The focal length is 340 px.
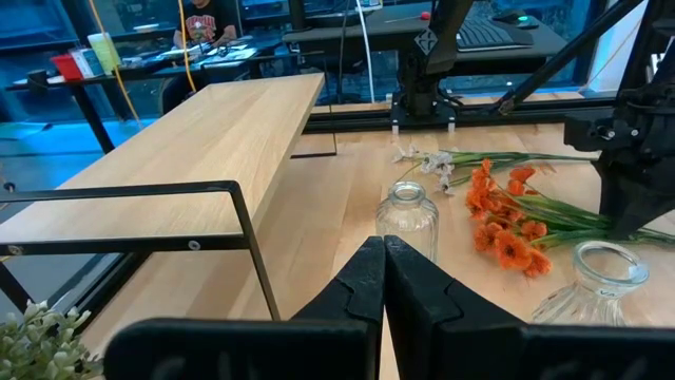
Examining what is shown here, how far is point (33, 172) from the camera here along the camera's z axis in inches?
101.75

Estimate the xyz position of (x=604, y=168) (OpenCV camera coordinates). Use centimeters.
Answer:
(27.5, -2.6, 35.0)

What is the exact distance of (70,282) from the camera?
0.370 metres

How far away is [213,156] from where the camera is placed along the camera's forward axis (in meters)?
0.322

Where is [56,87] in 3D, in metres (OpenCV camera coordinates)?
(-1.645, -0.618, 1.956)

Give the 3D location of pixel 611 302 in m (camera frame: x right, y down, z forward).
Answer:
(0.165, 0.066, 0.206)

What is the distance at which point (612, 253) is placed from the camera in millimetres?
222

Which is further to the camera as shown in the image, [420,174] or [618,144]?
[420,174]

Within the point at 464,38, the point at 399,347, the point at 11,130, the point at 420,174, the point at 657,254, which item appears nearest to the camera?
the point at 399,347

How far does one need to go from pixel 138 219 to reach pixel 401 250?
0.221 m

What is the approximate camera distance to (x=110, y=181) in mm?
300

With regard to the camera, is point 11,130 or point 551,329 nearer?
point 551,329

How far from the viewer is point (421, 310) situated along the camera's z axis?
0.065 metres

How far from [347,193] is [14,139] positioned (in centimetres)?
420.6

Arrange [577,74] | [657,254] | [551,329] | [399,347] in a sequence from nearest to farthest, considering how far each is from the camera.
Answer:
[551,329] → [399,347] → [657,254] → [577,74]

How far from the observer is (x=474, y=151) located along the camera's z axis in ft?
1.905

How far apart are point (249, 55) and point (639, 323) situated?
6.783 ft

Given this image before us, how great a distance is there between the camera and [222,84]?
0.567m

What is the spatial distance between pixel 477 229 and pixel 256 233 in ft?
0.876

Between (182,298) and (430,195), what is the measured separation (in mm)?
343

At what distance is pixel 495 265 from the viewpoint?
36.4cm

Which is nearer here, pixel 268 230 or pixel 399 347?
pixel 399 347

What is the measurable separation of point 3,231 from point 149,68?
79.59 inches
